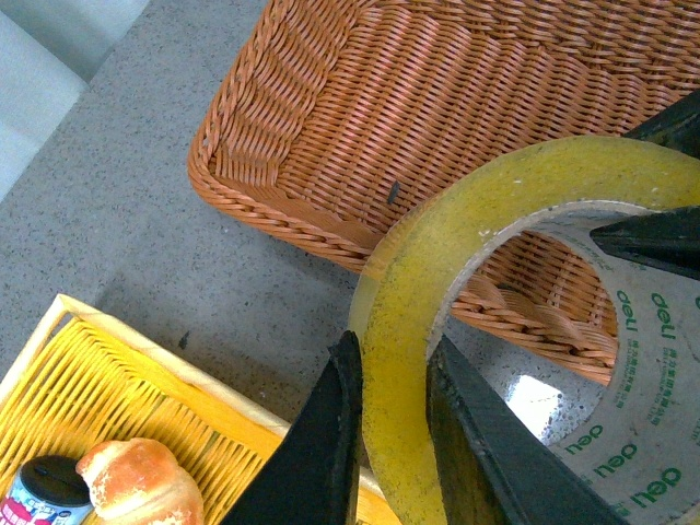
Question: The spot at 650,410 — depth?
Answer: 127 mm

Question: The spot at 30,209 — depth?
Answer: 359 mm

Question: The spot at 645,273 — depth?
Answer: 124 mm

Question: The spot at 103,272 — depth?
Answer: 334 mm

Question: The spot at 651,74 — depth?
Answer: 286 mm

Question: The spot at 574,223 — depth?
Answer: 116 mm

